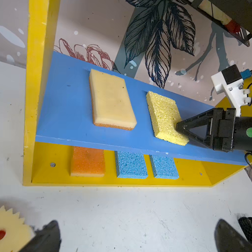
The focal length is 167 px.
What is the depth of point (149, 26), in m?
0.49
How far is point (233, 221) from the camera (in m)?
0.49
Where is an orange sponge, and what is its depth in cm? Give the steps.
Pixel: (88, 162)
Opposite edges: (71, 161), (105, 162)
Size in pixels = sqrt((105 - 71)**2 + (162 - 161)**2) = 34 px
True size ~ 6.9 cm
Depth = focal length * true size / size in pixels = 167 * 6.9 / 34 = 33.9 cm
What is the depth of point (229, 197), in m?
0.55
